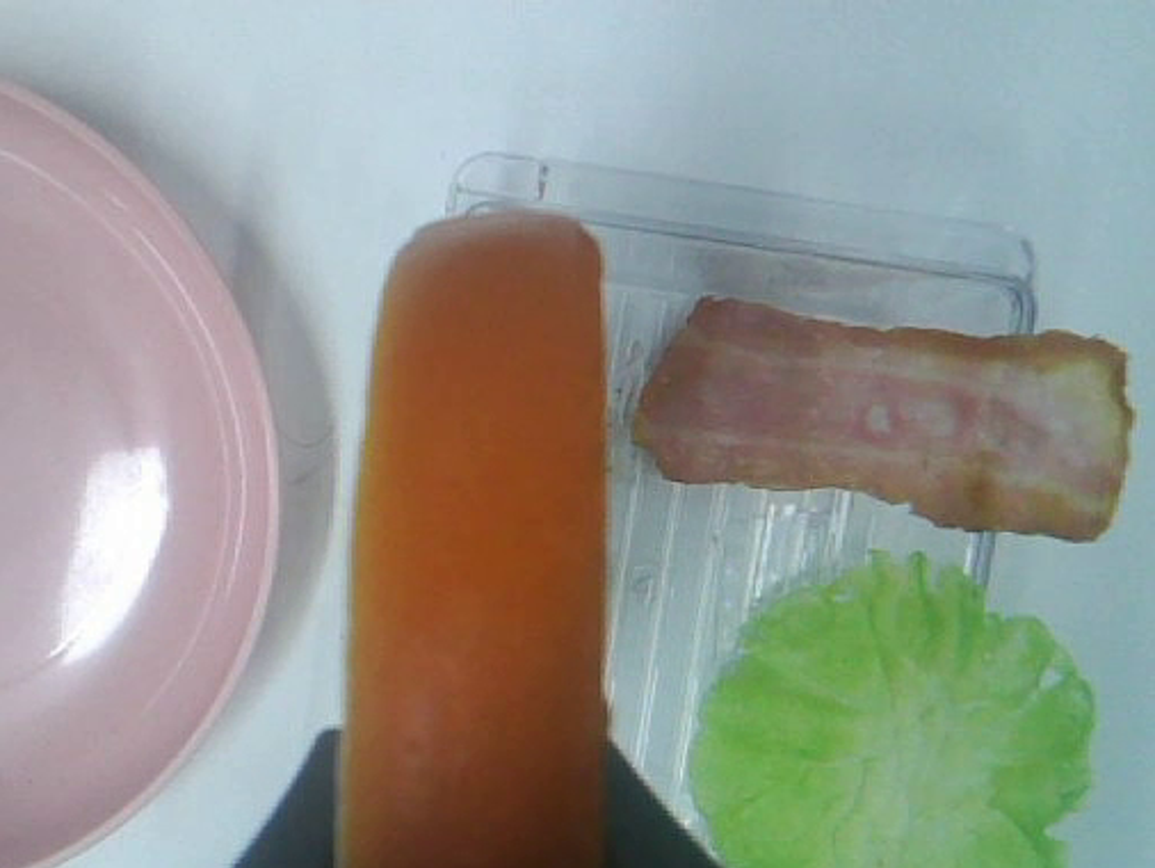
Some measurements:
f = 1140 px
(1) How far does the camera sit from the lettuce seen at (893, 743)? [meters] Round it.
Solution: That's 0.28 meters.
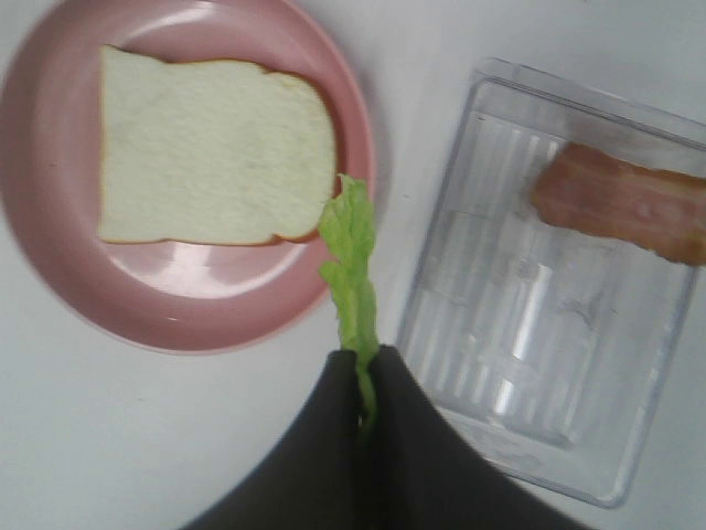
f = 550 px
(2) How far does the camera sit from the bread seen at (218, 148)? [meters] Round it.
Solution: That's 0.30 meters.
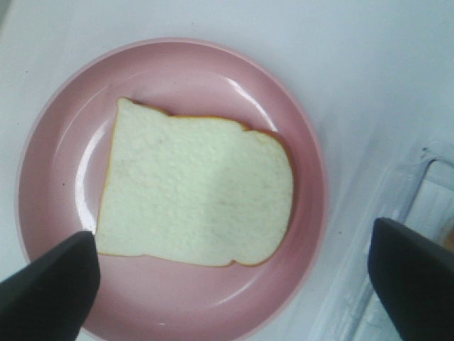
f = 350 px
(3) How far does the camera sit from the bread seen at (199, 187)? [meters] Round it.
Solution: That's 0.24 meters.
